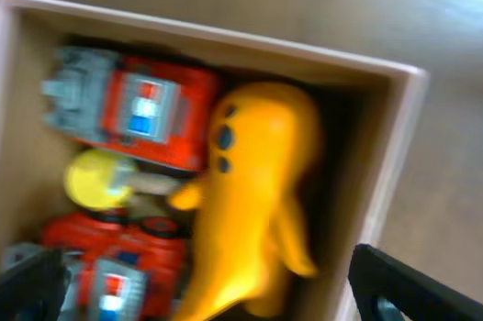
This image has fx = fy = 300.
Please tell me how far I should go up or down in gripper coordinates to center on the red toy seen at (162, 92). In the gripper's frame, the vertical correction needed to align with the red toy seen at (162, 92) is 3.3 centimeters up.
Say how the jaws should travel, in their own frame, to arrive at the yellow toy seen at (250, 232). Go 2.1 centimeters to the right, 3.4 centimeters down and 5.4 centimeters forward.
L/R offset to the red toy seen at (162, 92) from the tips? Maybe 2.6 centimeters to the left.
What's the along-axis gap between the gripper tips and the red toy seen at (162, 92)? 8.7 centimeters more.
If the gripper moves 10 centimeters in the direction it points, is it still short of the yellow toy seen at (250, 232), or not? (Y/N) N
